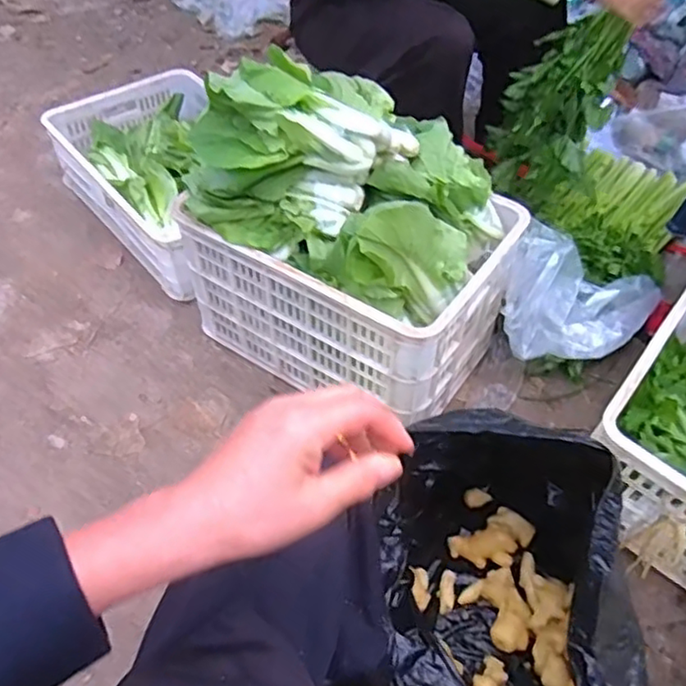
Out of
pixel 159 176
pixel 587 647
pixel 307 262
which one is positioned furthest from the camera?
pixel 159 176

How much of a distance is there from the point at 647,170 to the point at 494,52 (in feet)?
1.532

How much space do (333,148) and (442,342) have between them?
32.9cm

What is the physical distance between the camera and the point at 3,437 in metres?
1.117

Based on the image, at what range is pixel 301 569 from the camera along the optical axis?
0.487 meters

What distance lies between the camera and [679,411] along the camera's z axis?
972mm

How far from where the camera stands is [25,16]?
233.1cm

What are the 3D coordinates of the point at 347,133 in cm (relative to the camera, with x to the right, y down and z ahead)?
(0.6, -30.0, 91.9)

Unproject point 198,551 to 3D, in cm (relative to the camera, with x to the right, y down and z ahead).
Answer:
(-7.2, 10.4, 32.1)

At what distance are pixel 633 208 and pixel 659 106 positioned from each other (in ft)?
1.418

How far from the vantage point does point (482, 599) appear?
931mm

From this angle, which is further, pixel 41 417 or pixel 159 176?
pixel 159 176

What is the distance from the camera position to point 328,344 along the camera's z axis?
41.26 inches

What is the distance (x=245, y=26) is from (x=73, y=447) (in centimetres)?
163.5

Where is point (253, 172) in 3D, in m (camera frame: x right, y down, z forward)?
(-0.134, -0.255, 0.959)

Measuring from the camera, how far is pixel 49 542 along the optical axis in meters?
0.343

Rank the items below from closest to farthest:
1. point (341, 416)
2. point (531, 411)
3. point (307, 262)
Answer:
point (341, 416)
point (307, 262)
point (531, 411)

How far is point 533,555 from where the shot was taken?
974mm

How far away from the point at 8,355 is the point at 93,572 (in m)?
1.081

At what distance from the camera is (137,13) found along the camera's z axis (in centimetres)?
230.0

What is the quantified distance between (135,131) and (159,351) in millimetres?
675

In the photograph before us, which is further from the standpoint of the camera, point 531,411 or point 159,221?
point 159,221

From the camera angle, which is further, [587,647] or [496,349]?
[496,349]
